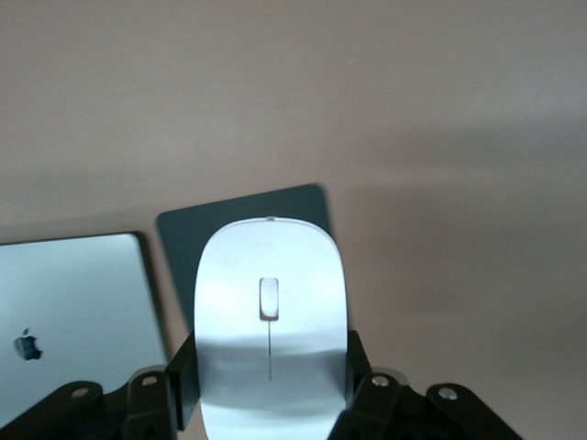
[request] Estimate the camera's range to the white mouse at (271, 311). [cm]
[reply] 12.6 cm.
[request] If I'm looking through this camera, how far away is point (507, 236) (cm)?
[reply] 30.0 cm.
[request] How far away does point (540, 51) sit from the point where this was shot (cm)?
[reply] 26.6 cm.
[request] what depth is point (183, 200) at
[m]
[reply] 0.323 m.
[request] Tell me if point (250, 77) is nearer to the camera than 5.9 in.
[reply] No.
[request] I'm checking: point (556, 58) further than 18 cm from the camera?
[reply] Yes.
